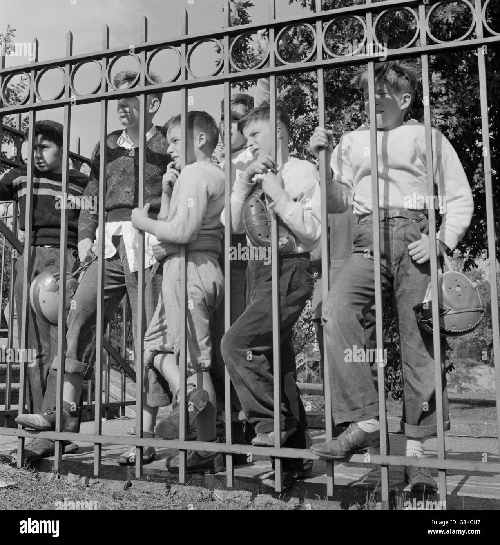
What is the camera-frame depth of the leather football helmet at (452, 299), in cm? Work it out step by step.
Edge pixels: (413, 308), (485, 308)
Physical span parallel to the image plane ≈ 30.8 cm
Apparent span = 485 - 413 = 72 px
Focal length ≈ 630 px
Depth = focal length × physical span / apparent span = 630 × 30.8 / 72 = 269.5 cm
